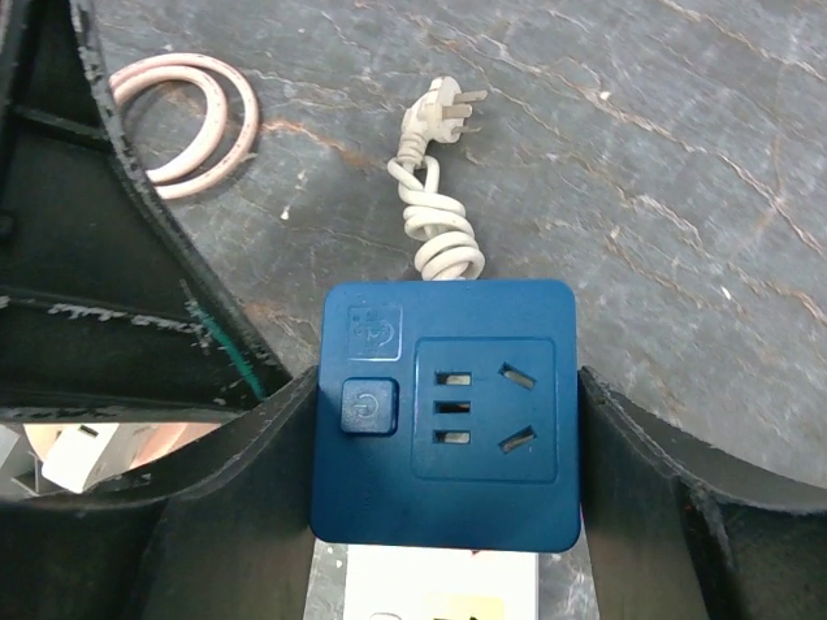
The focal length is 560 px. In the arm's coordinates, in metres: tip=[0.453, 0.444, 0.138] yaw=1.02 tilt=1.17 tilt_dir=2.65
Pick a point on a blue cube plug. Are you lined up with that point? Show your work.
Blue cube plug: pixel (446, 432)
Where the gripper would land, going straight down: (451, 376)
Offset right in the picture ≈ 0.003 m
Offset up in the picture ≈ -0.016 m
Picture right, in the arm's axes = (cos(yaw), sin(yaw)) = (cos(1.02), sin(1.02)) = (0.523, 0.852)
Picture up, in the arm's axes = (-sin(yaw), cos(yaw)) = (-0.852, 0.523)
Move = offset right · picture right + offset up · picture up = 0.003 · (0.523, 0.852) + (-0.016) · (-0.852, 0.523) = (0.015, -0.006) m
Target = tip + move = (0.453, 0.444) + (0.015, -0.006) = (0.468, 0.438) m
Distance to move = √(0.015² + (-0.006)²) = 0.016 m
Lined up (within 0.02 m)? 0.016 < 0.02, so yes
